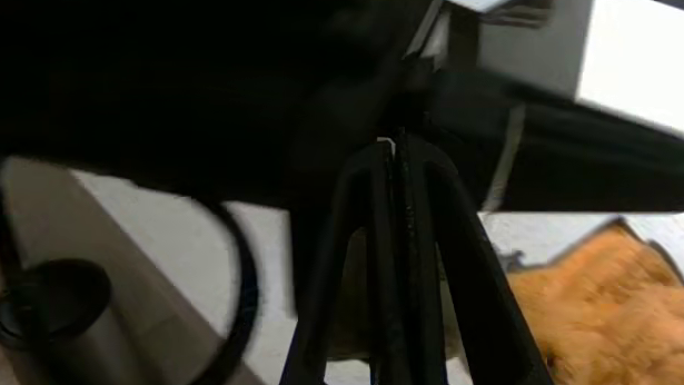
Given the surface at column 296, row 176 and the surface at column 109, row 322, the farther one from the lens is the surface at column 109, row 322.
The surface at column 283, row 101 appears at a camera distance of 6.9 inches.
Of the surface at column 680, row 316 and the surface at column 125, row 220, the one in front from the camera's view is the surface at column 680, row 316.
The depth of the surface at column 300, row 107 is 6.9 inches.
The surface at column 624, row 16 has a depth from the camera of 29.6 inches.
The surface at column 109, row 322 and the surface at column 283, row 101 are 46.0 inches apart.
